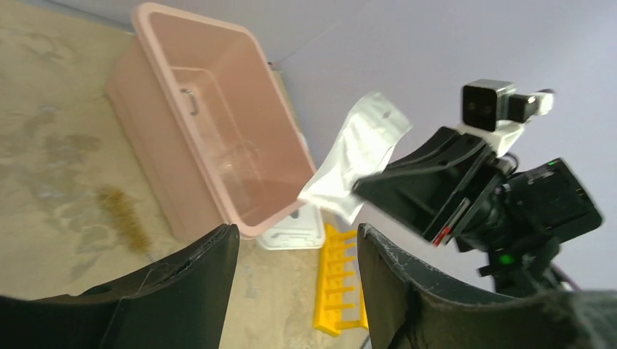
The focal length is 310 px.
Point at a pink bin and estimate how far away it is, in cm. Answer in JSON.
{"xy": [204, 115], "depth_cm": 55.0}
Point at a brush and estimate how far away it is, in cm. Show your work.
Position in the image: (114, 199)
Edges: (105, 186), (147, 253)
Apparent size = sqrt((147 - 105)**2 + (253 - 186)**2) = 79 px
Physical size ~ 9.8 cm
Depth = focal length * physical size / apparent size = 310 * 9.8 / 79 = 38.5 cm
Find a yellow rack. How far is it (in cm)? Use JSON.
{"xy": [328, 323], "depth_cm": 61.7}
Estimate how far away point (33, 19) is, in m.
0.379
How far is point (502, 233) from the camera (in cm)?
30.8
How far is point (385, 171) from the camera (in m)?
0.256
